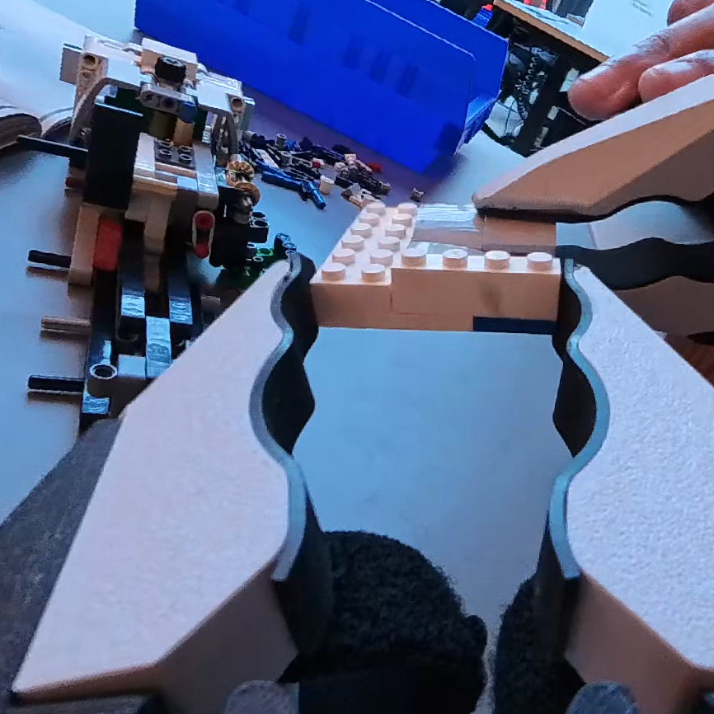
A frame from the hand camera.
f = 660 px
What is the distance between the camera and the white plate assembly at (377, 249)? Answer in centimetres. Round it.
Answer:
roughly 14 centimetres
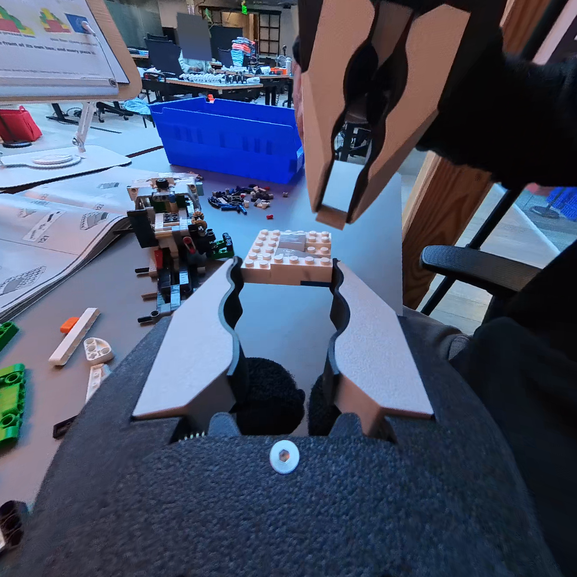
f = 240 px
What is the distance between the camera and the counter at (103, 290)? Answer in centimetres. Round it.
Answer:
roughly 24 centimetres
